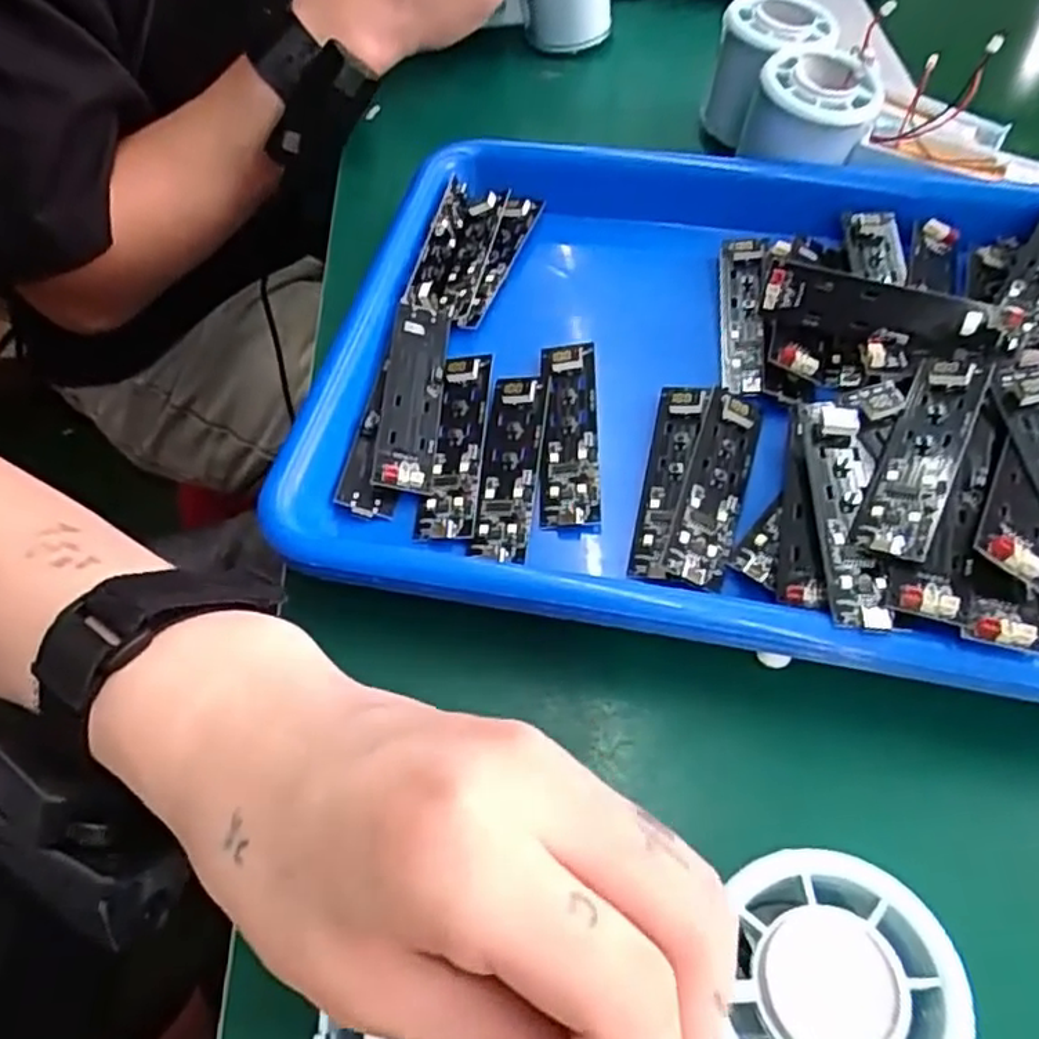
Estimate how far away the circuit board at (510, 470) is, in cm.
32.0
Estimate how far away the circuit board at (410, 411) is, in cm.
33.8
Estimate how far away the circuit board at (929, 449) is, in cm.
27.6
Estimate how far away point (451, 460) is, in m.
0.324
